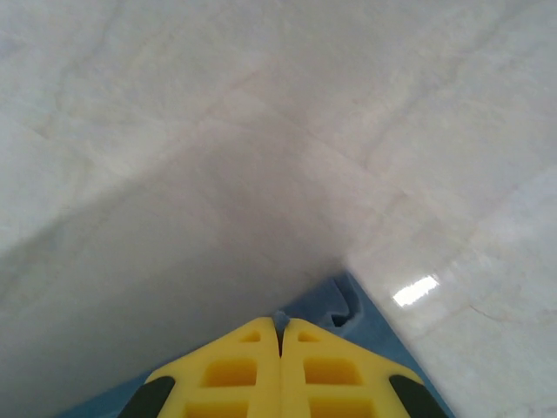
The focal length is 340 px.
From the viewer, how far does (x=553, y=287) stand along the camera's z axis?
0.160m

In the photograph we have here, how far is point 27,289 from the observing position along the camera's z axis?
0.525ft

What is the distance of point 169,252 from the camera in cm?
15.6

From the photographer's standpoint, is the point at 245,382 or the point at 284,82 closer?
the point at 245,382

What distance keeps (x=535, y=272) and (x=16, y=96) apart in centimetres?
24.3

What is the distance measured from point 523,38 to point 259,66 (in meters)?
0.108

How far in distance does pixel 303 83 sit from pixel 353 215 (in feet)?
0.200

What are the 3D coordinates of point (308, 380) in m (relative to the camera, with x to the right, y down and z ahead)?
(0.007, 0.034, 0.068)

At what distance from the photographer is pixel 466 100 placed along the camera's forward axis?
14.3 cm

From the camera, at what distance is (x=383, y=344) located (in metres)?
0.165

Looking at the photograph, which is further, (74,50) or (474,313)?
(474,313)

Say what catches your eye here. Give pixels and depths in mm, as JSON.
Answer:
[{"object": "blue t-shirt", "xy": [365, 318], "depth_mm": 162}]

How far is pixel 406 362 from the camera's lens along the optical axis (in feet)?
0.553

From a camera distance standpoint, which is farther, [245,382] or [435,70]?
[435,70]

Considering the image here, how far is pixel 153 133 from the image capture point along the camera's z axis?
5.72 inches

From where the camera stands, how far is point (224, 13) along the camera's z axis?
13.5 cm

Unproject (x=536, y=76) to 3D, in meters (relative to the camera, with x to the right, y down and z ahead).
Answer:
(0.109, -0.056, 0.140)

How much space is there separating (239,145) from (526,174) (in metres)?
0.127
